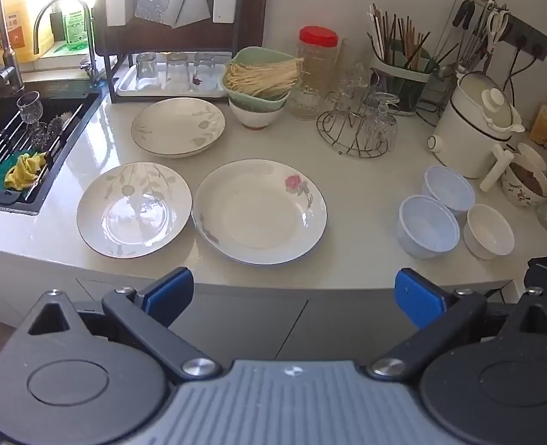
How far is the spot at pixel (300, 220) from me, looking through this camera?
Answer:
In this image, the depth of the spot at pixel (300, 220) is roughly 50.3 cm.
distance camera the spot at pixel (198, 69)
Answer:
The spot at pixel (198, 69) lies at roughly 67.4 cm from the camera.
Camera-to-spot at pixel (167, 266) range?
Answer:
As far as I can tell, the spot at pixel (167, 266) is 43.4 cm from the camera.
i need the depth for the counter @ (339, 184)
Answer:
The distance from the camera to the counter @ (339, 184) is 57.5 cm.
Estimate the distance from the camera to the spot at pixel (339, 213).
Answer:
The depth at the spot at pixel (339, 213) is 53.4 cm.
For this photo, is the rose plate @ (259, 212) or the spot at pixel (445, 77) closer to the camera?
Answer:
Of the rose plate @ (259, 212) and the spot at pixel (445, 77), the camera is closer to the rose plate @ (259, 212).
Compute the depth of the spot at pixel (370, 128) in camera coordinates.
Answer:
The distance from the camera to the spot at pixel (370, 128) is 58.3 cm.
